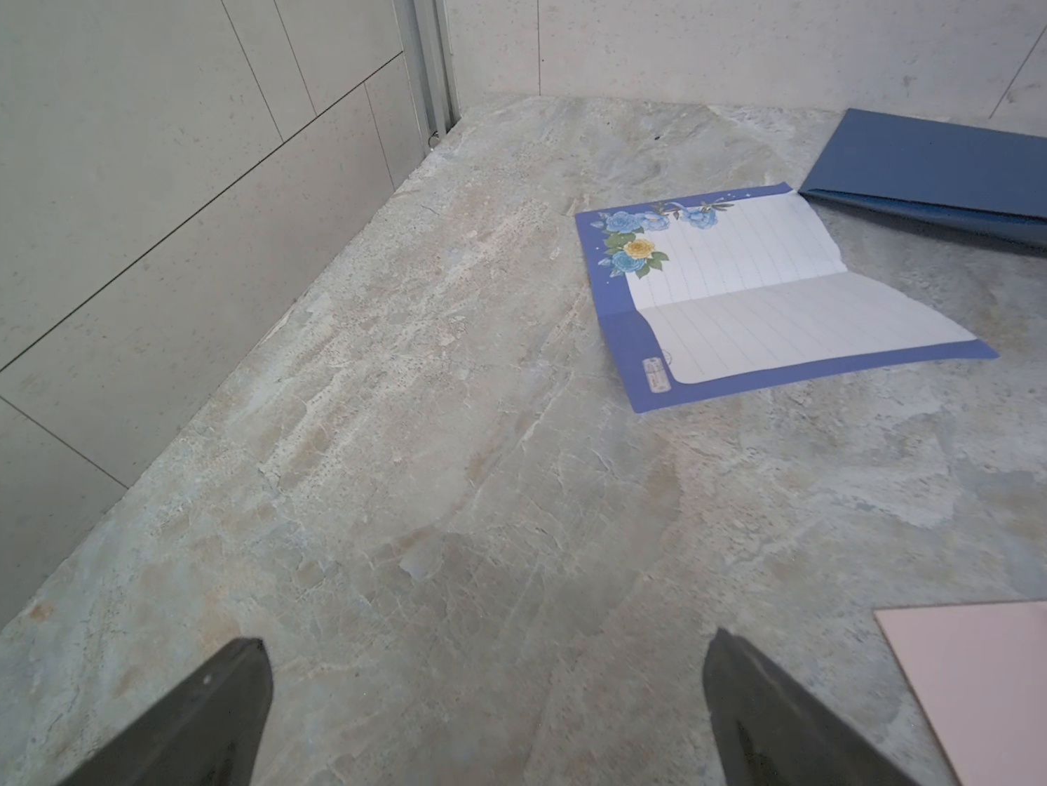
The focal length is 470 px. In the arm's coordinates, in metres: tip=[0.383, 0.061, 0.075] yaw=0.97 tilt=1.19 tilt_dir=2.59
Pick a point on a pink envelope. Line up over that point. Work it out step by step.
Pink envelope: pixel (1010, 670)
Where the gripper would land: (513, 711)
Error right in the image ≈ 0.144 m
Error up in the image ≈ 0.007 m
Image right, in the arm's axes = (cos(yaw), sin(yaw)) = (cos(0.97), sin(0.97)) = (0.565, 0.825)
Image up, in the arm's axes = (-sin(yaw), cos(yaw)) = (-0.825, 0.565)
Move = error right × image right + error up × image up = 0.144 × (0.565, 0.825) + 0.007 × (-0.825, 0.565) = (0.076, 0.123) m
New position = tip + move = (0.383, 0.061) + (0.076, 0.123) = (0.459, 0.184) m
Distance to move = √(0.076² + 0.123²) = 0.145 m
Lined up to begin with (within 0.02 m)? 0.145 ≥ 0.02, so no
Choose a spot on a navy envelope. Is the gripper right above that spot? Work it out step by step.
Navy envelope: pixel (982, 199)
Where the gripper would land: (513, 711)
Error right in the image ≈ 0.260 m
Error up in the image ≈ 0.211 m
Image right, in the arm's axes = (cos(yaw), sin(yaw)) = (cos(0.97), sin(0.97)) = (0.565, 0.825)
Image up, in the arm's axes = (-sin(yaw), cos(yaw)) = (-0.825, 0.565)
Move = error right × image right + error up × image up = 0.260 × (0.565, 0.825) + 0.211 × (-0.825, 0.565) = (-0.027, 0.334) m
New position = tip + move = (0.383, 0.061) + (-0.027, 0.334) = (0.356, 0.395) m
Distance to move = √((-0.027)² + 0.334²) = 0.335 m
Lined up (within 0.02 m)? 0.335 ≥ 0.02, so no
